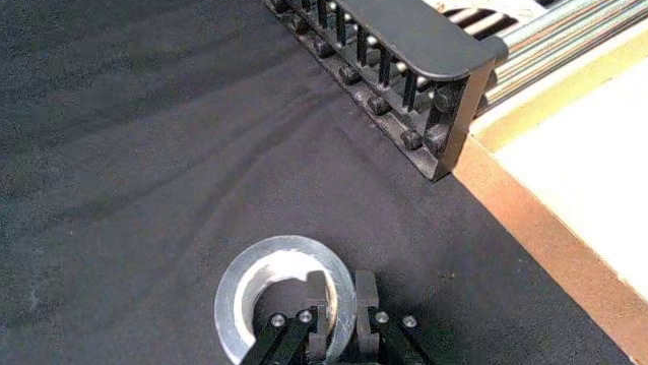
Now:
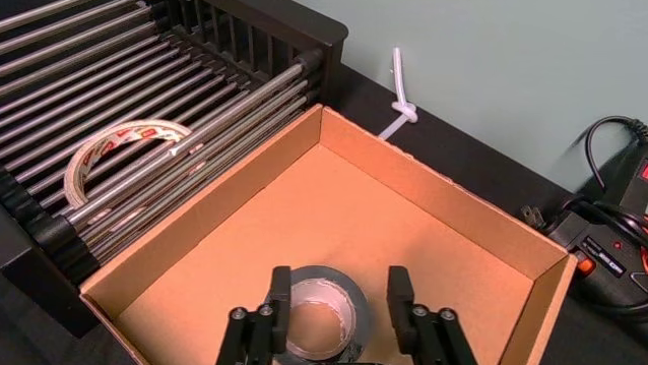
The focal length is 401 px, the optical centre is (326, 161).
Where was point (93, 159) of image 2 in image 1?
hidden
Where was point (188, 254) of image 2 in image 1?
[532, 129]
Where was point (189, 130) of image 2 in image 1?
[533, 1]
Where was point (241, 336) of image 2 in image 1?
on the gripper
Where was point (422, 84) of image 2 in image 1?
out of view
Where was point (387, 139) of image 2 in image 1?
out of view
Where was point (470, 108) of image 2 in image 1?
out of view
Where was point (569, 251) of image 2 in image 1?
out of view
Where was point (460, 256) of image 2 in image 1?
out of view
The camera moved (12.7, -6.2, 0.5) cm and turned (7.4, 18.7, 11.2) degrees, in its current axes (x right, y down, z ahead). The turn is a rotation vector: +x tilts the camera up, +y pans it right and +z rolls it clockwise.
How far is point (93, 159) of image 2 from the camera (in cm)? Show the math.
In image 1: hidden, so can't triangulate
Depth: about 28.5 cm
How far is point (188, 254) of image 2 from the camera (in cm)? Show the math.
In image 1: (532, 129)
Lens distortion: small
Without the rotation = (532, 129) rotated by (-7.4, -18.7, -11.2) degrees = (382, 158)
Parallax in x = 382 - 188 = 194 px
Pixels from centre = 382 - 326 = 56 px
Depth = (focal length * move right - pixels from centre * move ahead) / parallax = (401 * 12.7 - 56 * 0.5) / 194 = (5092.7 - 28) / 194 = 5064.7 / 194 = 26.1 cm
